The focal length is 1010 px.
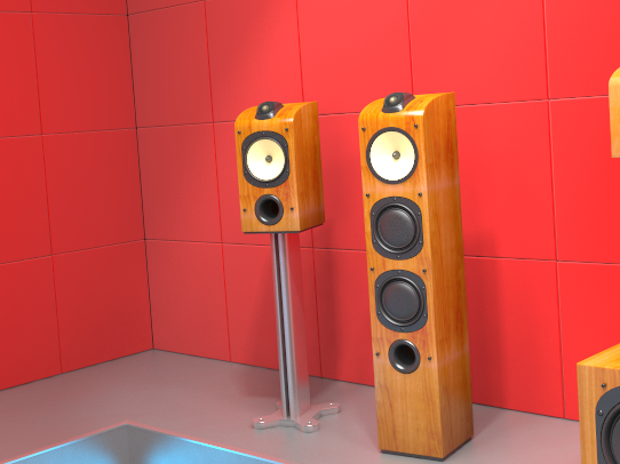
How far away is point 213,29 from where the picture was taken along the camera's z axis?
4.06 meters

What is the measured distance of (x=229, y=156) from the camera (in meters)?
4.10

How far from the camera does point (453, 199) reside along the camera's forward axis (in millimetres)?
2989

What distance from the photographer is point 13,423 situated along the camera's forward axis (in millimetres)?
3533

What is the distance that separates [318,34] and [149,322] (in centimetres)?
161

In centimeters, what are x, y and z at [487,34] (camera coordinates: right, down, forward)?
(57, -63, 325)

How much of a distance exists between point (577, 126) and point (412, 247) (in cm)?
66

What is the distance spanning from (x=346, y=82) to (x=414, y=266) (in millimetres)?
1007

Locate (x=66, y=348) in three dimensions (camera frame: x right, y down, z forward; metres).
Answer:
(-1.02, 0.49, 4.22)

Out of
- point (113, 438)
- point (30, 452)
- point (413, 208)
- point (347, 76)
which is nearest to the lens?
point (413, 208)

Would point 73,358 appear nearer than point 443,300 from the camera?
No

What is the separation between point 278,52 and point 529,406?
1577mm

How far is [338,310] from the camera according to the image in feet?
12.5

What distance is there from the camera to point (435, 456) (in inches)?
116

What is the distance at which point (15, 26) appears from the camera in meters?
3.98

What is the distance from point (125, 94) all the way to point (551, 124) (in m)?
2.02

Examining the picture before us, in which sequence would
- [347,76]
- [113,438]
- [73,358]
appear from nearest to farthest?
1. [113,438]
2. [347,76]
3. [73,358]

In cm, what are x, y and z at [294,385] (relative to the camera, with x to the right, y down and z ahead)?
(-5, 50, 333)

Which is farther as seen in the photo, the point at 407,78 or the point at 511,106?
the point at 407,78

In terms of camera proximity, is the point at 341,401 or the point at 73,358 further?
the point at 73,358

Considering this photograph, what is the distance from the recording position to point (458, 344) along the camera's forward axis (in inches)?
119

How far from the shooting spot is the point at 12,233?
400cm

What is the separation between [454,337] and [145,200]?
1932 mm
